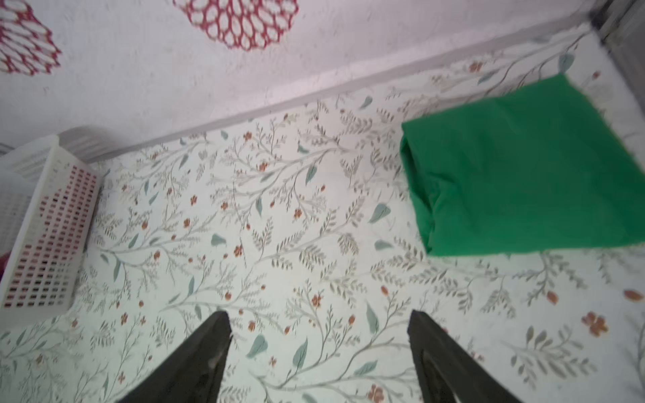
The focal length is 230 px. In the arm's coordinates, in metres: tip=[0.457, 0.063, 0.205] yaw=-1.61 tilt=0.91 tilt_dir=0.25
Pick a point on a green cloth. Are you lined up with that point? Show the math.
Green cloth: pixel (525, 178)
Where the gripper would land if lowered vertically: (375, 305)
Gap right in the picture ~ 0.166 m
Gap up in the picture ~ 0.114 m
Picture right, in the arm's axes = (cos(yaw), sin(yaw)) = (cos(-1.61), sin(-1.61)) = (-0.039, -0.999)
Picture up, in the arm's axes = (-sin(yaw), cos(yaw)) = (0.999, -0.039)
Move = gap right * picture right + gap up * picture up = 0.166 * (-0.039, -0.999) + 0.114 * (0.999, -0.039) = (0.107, -0.170) m
Goal = tip + move = (0.457, 0.063) + (0.107, -0.170) = (0.564, -0.107) m
Length of the move = sqrt(0.107**2 + (-0.170)**2) = 0.201 m
Lined up (within 0.02 m)? 0.201 >= 0.02, so no
